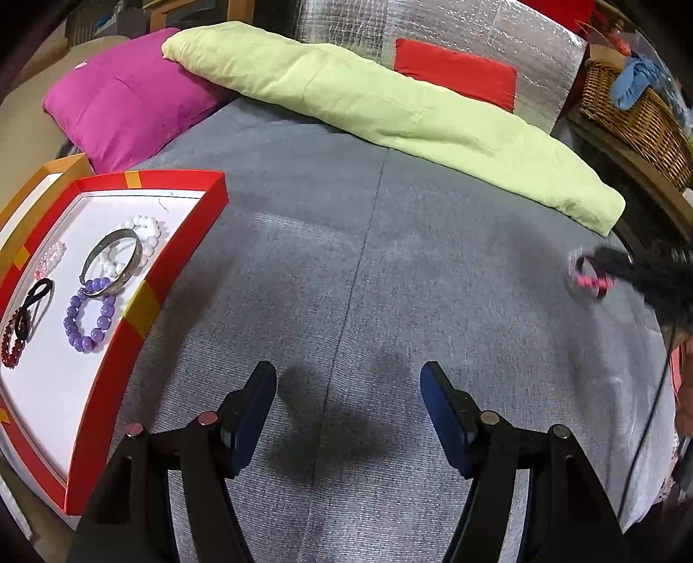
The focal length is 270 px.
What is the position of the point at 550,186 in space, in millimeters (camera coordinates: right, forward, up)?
(333, 309, 180)

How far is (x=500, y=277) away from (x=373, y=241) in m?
0.11

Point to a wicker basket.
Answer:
(628, 108)

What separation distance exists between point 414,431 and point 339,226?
6.19 inches

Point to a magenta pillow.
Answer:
(125, 100)

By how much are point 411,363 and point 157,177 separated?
0.865ft

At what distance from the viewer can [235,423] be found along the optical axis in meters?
0.07

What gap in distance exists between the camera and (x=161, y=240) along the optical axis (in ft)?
0.55

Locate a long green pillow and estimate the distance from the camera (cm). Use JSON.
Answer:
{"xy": [390, 108], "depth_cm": 28.2}

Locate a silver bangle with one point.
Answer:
(113, 262)

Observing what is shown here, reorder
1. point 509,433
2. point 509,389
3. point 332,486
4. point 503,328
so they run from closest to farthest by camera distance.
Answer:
point 509,433 < point 332,486 < point 509,389 < point 503,328

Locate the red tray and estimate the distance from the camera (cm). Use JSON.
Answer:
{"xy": [142, 303], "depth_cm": 11.6}

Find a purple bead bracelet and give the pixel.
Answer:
[88, 321]

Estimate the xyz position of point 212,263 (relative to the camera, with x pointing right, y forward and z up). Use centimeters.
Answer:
(-9.2, 16.6, 2.4)

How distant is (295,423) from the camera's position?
4.62 inches

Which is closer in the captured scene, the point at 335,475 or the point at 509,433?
the point at 509,433

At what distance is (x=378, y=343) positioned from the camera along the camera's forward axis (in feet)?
0.49

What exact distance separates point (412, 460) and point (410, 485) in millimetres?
14

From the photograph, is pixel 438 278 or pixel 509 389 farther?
pixel 438 278

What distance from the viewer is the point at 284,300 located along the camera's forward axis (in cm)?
15.9

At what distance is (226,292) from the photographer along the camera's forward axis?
155 millimetres

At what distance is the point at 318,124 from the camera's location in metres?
0.33

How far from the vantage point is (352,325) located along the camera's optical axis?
15.6 cm
